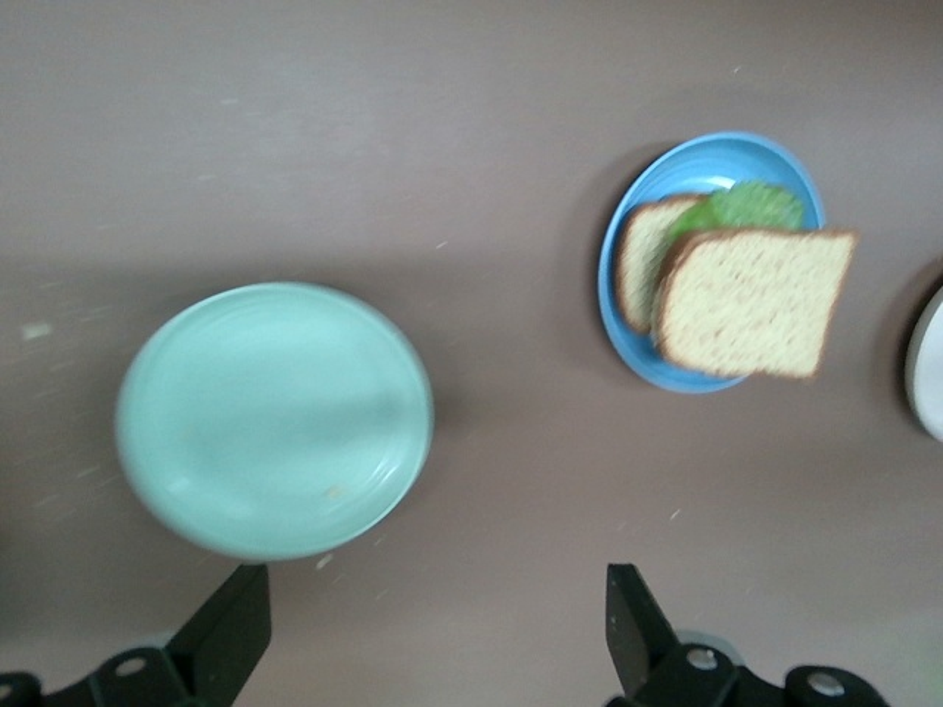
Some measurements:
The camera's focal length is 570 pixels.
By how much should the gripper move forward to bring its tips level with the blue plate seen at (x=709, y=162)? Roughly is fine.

29cm

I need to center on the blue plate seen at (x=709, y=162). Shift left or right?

right

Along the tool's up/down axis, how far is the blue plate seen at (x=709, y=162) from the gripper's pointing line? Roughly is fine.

19cm up

